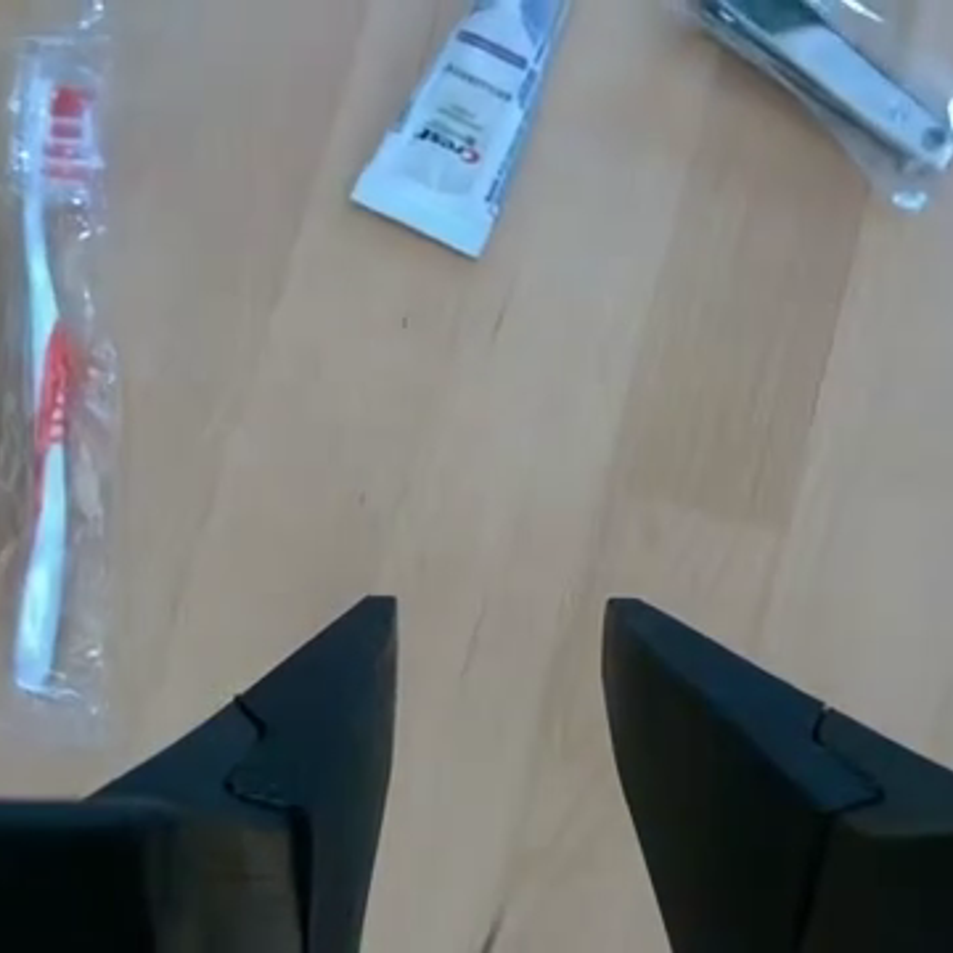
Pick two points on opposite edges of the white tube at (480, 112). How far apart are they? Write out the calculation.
Physical span: about 3.0 cm
Edge pixels: (420, 85), (526, 133)
Apparent span = sqrt((526 - 420)^2 + (133 - 85)^2) = 116 px
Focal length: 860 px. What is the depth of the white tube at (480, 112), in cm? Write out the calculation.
Depth = focal length * physical span / apparent span = 860 * 3.0 / 116 = 22.2 cm
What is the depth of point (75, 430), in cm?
22.4
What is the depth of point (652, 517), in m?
0.214
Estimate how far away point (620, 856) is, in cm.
20.6
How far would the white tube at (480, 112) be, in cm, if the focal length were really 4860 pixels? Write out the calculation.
Depth = focal length * physical span / apparent span = 4860 * 3.0 / 116 = 125.7 cm
